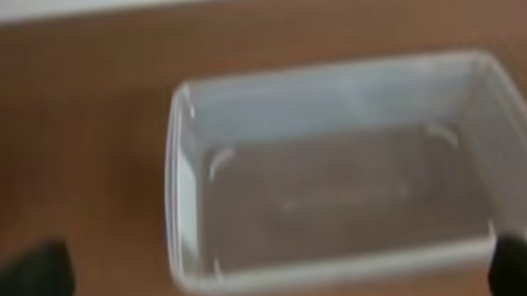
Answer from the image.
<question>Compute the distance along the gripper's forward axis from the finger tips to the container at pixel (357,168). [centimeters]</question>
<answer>32 cm</answer>
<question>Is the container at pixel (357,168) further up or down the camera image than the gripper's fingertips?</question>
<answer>Up</answer>
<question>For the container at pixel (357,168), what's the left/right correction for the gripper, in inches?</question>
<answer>Right 3 in</answer>
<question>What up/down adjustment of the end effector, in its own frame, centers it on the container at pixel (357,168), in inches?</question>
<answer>Down 8 in</answer>
